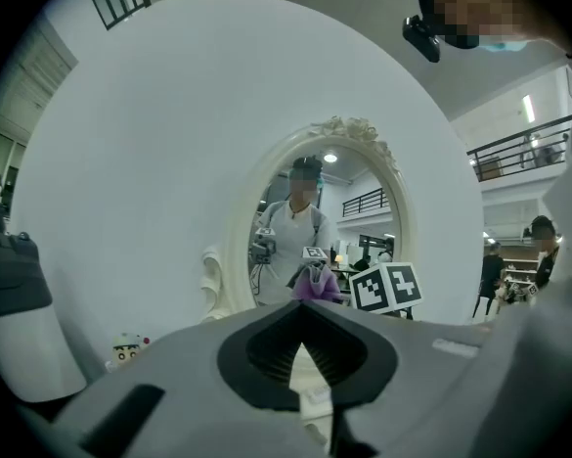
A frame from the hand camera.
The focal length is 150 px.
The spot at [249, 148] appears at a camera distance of 306 mm.
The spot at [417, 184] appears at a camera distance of 402 mm.
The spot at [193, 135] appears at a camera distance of 283 mm.
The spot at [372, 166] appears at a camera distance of 399 mm.
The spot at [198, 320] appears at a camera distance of 268 mm.
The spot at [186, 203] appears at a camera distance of 278 mm.
